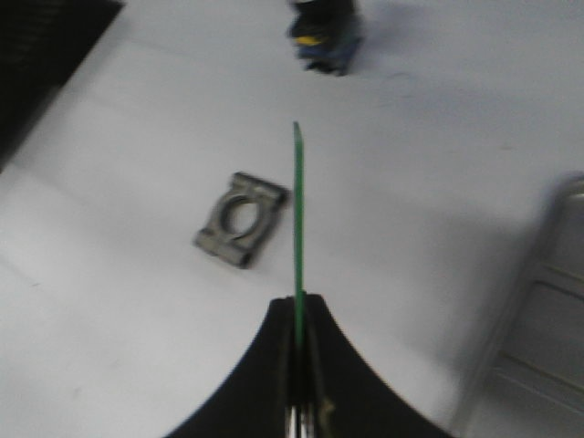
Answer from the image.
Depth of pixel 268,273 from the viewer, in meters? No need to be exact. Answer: 0.26 m
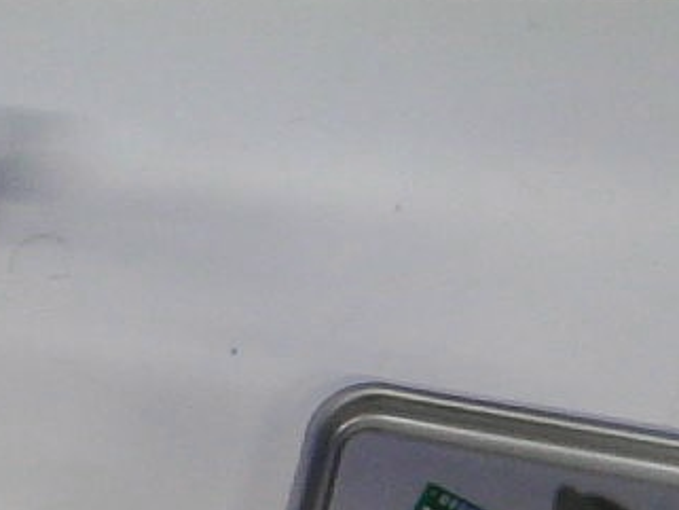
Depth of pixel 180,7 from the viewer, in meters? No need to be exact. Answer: 0.39 m
